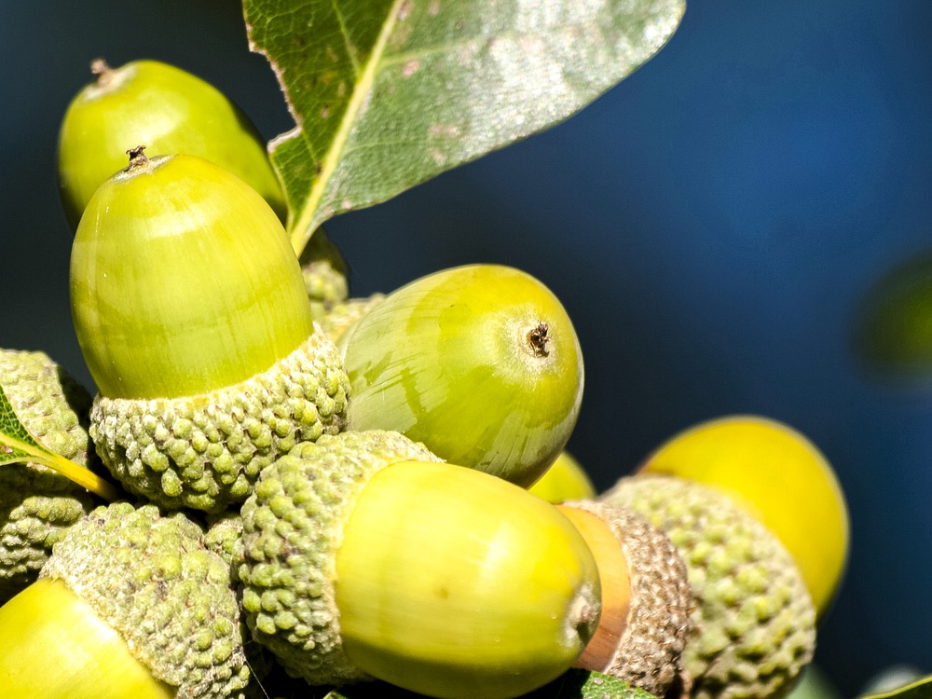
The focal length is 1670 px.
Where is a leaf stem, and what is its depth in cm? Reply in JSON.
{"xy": [79, 475], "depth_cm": 11.9}
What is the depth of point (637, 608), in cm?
12.2
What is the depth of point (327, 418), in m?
0.118
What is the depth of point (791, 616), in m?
0.139
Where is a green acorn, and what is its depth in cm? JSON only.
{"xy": [196, 333], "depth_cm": 11.1}
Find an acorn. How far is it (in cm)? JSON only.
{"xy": [411, 570], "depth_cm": 10.7}
